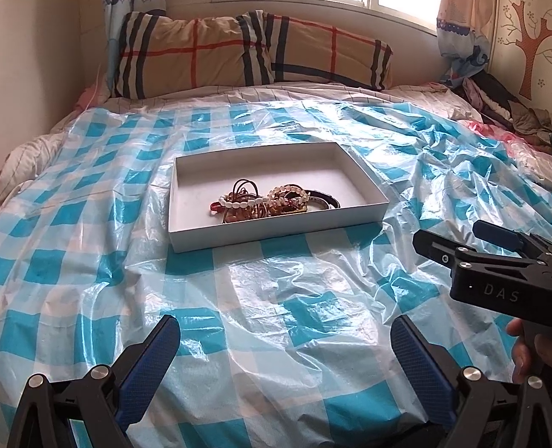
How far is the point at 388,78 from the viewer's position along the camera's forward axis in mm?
1047

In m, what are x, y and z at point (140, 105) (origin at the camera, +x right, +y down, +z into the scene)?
(-0.504, -0.451, 0.818)

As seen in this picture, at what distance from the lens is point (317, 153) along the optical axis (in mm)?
467

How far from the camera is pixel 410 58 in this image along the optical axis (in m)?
1.033

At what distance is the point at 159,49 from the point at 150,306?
0.985 meters

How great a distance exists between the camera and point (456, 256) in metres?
0.131

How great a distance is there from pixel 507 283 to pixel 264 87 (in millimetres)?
979

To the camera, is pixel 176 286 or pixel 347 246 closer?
pixel 176 286

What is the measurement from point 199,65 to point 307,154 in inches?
27.24

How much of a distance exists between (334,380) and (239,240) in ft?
0.637

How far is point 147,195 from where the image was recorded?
1.199 feet

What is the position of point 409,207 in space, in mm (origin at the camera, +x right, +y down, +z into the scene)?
(192, -26, 346)

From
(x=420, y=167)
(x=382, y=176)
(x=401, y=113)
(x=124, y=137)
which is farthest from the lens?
(x=401, y=113)

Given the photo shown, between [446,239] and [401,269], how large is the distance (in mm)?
137

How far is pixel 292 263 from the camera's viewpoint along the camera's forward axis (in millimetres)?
289

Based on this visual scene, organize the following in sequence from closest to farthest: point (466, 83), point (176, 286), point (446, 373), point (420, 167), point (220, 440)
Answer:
point (446, 373) < point (220, 440) < point (176, 286) < point (420, 167) < point (466, 83)

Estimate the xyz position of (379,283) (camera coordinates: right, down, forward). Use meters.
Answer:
(0.113, 0.064, 0.265)

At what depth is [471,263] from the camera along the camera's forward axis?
0.359 feet

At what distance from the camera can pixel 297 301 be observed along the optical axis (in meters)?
0.247

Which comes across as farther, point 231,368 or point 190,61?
point 190,61

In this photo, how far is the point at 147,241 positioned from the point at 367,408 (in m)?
0.293

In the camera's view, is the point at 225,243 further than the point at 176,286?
Yes

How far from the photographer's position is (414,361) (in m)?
0.082
